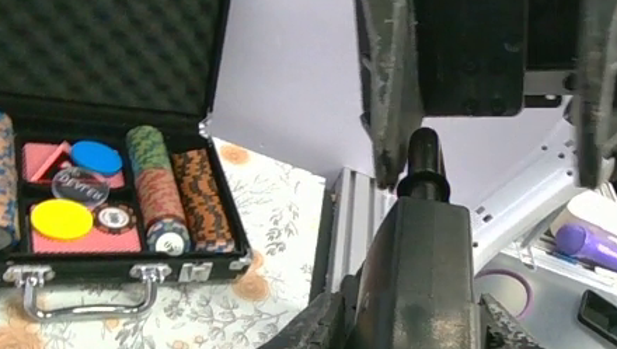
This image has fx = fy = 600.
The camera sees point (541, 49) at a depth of 213 mm.
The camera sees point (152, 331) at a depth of 567 mm.
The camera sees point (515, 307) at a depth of 763 mm.
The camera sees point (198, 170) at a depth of 700 mm.
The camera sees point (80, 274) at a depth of 558 mm.
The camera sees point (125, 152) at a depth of 706 mm.
